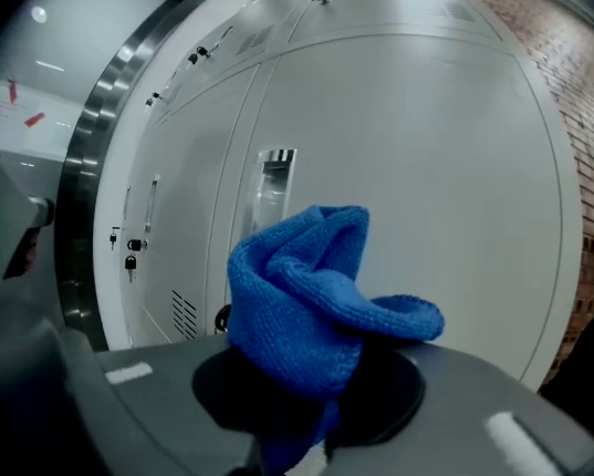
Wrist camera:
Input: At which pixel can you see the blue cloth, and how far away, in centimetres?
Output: <312, 297>, 5.8cm
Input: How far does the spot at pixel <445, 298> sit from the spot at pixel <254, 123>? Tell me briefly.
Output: 20.9cm
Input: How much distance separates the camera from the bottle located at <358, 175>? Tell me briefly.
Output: I don't see the bottle anywhere in the frame.
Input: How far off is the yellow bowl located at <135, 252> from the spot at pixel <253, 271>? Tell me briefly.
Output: I can't find the yellow bowl in this picture.
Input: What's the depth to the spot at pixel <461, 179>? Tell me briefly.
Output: I'd estimate 6.8cm.
